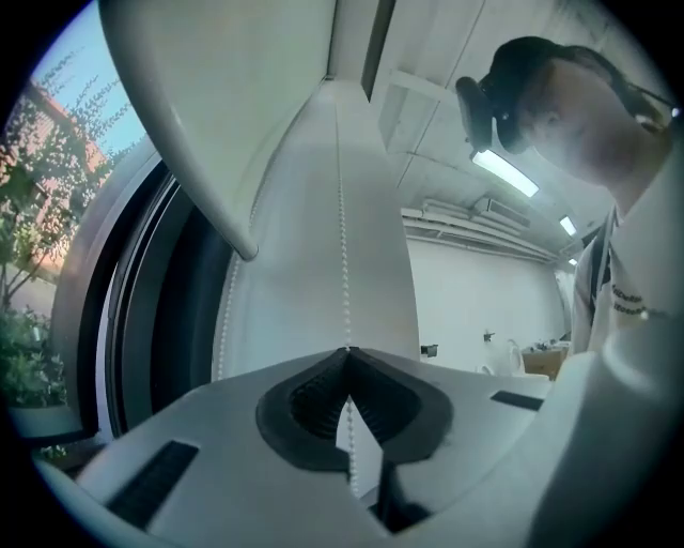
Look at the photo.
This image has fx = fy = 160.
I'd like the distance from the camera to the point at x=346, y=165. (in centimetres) 24.7 cm
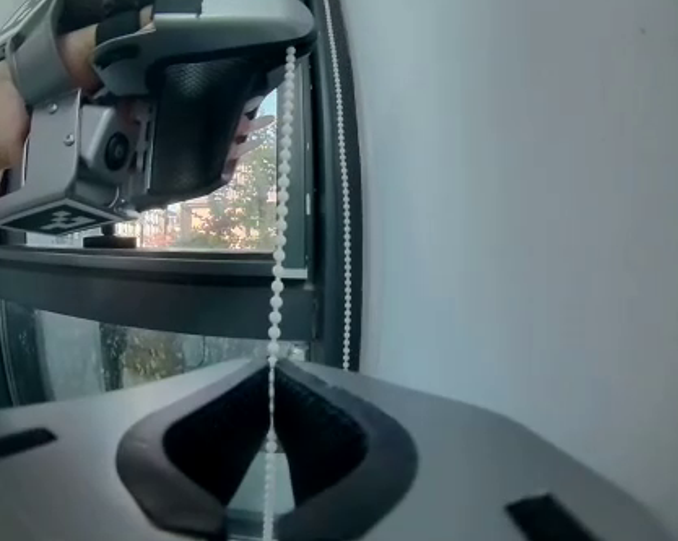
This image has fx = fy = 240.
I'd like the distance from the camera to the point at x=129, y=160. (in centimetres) 7.9 cm
